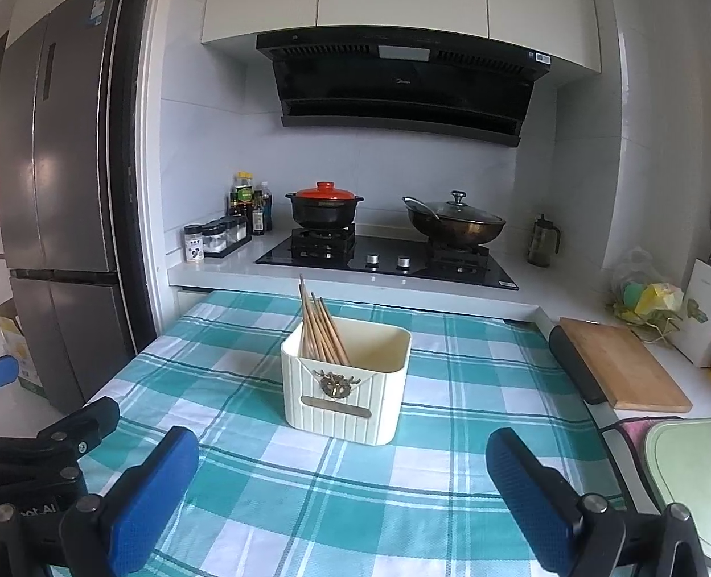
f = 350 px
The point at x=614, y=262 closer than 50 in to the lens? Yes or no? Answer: yes
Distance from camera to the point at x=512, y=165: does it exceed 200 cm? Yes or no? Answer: no
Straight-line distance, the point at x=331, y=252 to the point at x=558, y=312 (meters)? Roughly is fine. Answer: 0.68 m
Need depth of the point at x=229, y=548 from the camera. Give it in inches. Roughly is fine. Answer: 11 in
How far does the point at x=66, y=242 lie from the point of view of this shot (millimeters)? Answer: 872 mm
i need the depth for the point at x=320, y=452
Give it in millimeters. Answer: 428 mm
